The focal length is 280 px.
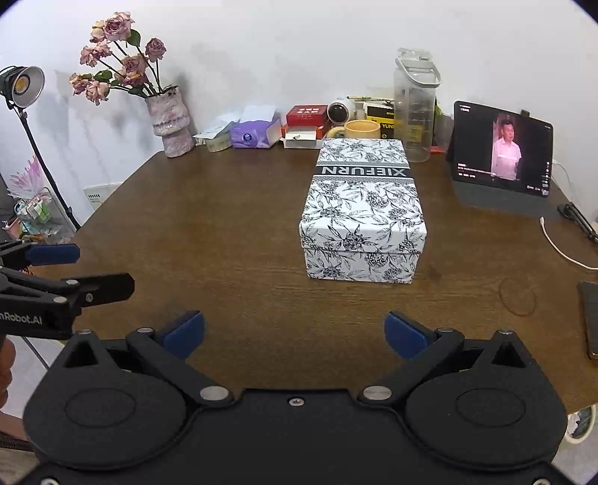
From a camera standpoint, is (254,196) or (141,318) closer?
(141,318)

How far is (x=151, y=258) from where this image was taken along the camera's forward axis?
0.50 metres

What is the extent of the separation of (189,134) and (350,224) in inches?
30.72

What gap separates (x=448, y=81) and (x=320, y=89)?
0.38 metres

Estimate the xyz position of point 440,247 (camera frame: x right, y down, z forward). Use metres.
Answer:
(0.238, -0.004, 0.423)

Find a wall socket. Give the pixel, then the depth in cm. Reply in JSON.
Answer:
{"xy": [98, 194], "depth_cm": 124.7}

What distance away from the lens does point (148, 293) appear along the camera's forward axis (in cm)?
43.5

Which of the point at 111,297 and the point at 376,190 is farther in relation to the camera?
the point at 376,190

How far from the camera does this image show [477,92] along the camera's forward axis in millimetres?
575

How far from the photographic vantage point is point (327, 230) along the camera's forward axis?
0.34 m

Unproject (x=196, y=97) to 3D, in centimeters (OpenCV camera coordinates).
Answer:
(-34.1, -51.4, 79.4)

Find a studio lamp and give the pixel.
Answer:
(23, 86)

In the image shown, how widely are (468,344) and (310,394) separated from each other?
5.9cm

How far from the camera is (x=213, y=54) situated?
677 mm

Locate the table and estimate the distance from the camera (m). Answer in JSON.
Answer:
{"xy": [224, 239], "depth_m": 0.507}

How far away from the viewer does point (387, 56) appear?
1.941ft

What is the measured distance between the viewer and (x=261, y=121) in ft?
2.48

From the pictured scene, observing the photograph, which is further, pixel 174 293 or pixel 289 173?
pixel 289 173

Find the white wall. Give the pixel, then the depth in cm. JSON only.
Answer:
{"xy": [299, 45], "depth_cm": 62.4}

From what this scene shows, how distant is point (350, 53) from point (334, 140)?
1.117ft

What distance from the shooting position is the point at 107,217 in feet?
2.15
